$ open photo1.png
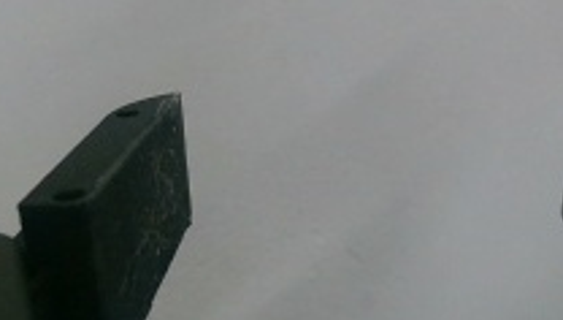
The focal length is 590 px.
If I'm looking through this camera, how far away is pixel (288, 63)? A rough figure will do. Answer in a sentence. It's 205 mm away.
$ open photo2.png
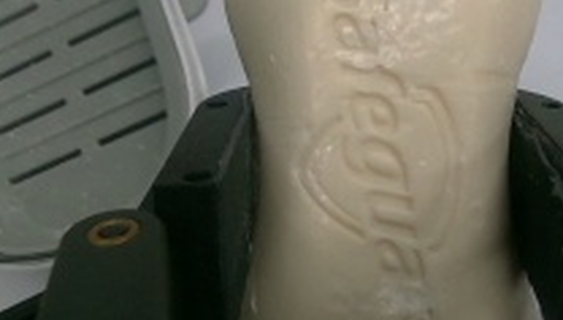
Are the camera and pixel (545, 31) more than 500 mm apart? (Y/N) N
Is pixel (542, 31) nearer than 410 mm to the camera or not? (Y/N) Y
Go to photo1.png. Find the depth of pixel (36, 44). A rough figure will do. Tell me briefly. 209 mm.
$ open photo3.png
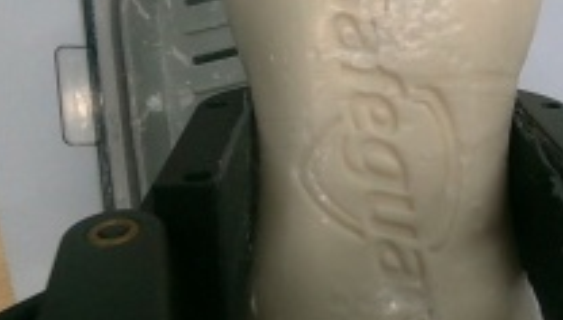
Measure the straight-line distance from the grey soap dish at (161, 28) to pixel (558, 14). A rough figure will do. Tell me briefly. 124 mm
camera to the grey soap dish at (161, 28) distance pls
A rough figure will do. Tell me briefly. About 168 mm.
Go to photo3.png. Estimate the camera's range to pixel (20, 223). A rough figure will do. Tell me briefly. Around 199 mm.
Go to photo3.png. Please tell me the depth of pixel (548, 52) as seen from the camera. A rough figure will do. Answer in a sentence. I'd estimate 180 mm.
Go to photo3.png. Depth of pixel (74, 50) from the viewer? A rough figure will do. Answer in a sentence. Its depth is about 193 mm.
